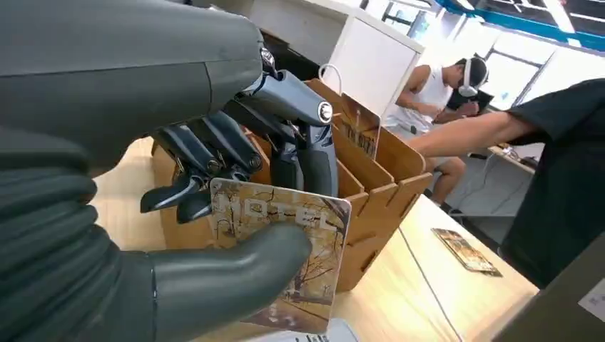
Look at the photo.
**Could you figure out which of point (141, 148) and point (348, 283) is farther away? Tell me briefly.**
Point (141, 148) is further.

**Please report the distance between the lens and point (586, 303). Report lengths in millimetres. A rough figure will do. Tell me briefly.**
About 161 mm.

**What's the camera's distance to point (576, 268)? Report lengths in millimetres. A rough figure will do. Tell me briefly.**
Estimated at 162 mm.

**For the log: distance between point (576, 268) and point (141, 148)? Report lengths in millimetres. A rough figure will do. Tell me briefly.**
Best guess: 382 mm.

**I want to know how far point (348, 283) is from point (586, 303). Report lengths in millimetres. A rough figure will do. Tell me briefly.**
Close to 150 mm.

